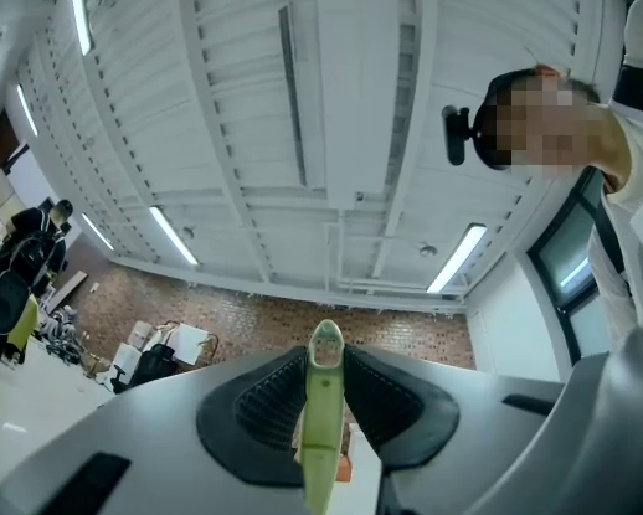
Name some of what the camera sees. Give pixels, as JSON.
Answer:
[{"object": "toilet brush", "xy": [320, 432]}]

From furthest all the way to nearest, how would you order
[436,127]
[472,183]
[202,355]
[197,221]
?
[197,221]
[202,355]
[472,183]
[436,127]

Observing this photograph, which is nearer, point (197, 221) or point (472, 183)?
point (472, 183)

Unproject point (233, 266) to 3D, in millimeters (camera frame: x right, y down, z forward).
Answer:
(-1657, 170, 3368)

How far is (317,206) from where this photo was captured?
7.002 ft

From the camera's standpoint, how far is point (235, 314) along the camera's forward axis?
2.875 meters

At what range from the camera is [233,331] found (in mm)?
2672

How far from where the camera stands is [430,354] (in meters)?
2.350

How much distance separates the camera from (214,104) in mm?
1345

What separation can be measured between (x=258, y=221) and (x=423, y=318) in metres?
2.910

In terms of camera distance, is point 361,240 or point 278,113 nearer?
point 278,113

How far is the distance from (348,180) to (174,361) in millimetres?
2760

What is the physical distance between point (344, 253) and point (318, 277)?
82.5cm

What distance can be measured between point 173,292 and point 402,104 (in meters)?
4.542

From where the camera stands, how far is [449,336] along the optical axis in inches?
97.48

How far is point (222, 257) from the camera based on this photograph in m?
3.227

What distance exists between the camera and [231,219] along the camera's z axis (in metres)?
2.476

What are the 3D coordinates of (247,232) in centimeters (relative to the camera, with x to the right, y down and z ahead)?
(-99.2, -33.3, 241.2)
